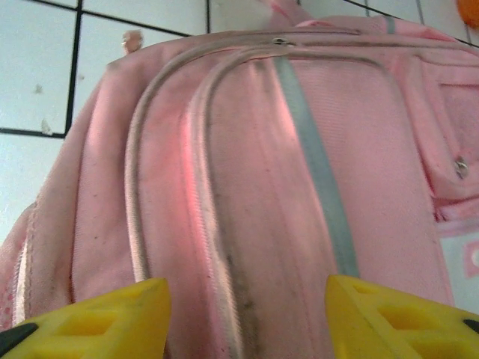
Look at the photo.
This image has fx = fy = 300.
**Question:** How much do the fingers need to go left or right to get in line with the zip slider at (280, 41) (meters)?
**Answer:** 0.020 m to the right

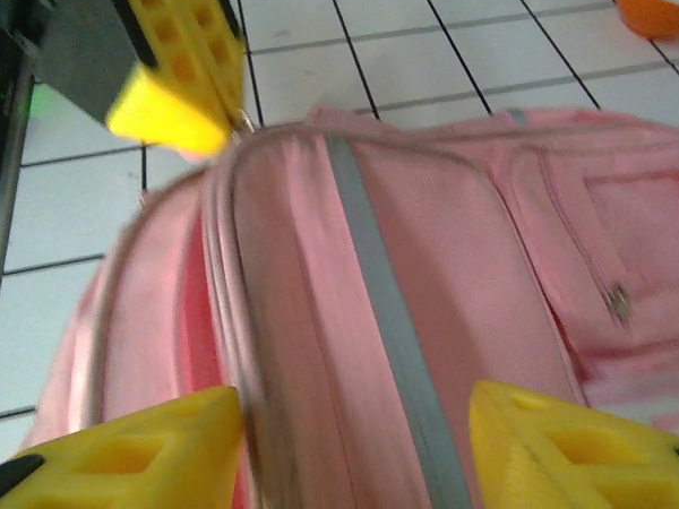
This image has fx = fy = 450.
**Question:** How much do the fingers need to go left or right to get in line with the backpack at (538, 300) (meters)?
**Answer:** 0.086 m to the right

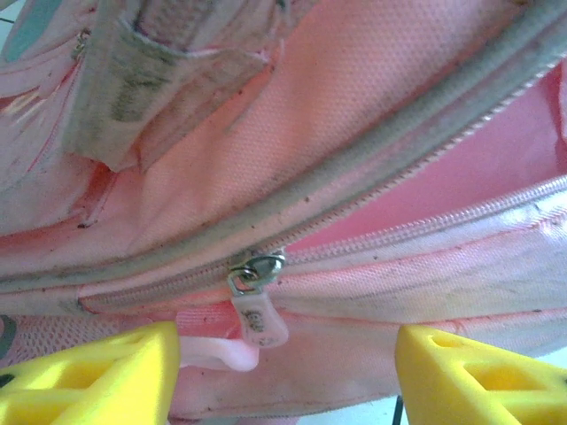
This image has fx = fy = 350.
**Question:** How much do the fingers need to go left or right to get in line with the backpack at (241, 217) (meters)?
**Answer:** 0.011 m to the left

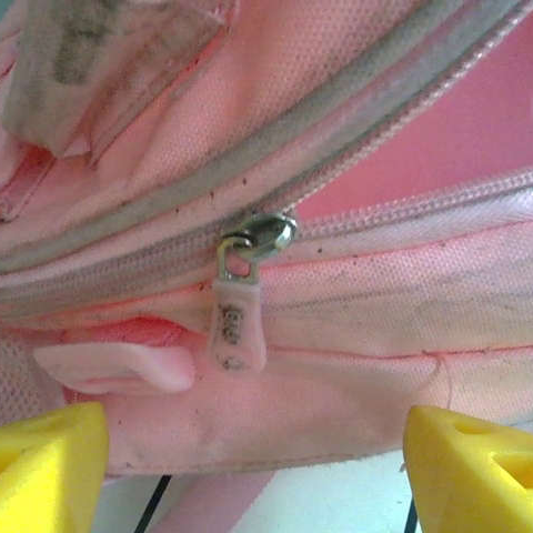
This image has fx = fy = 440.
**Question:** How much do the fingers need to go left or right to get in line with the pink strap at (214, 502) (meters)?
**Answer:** 0.016 m to the left

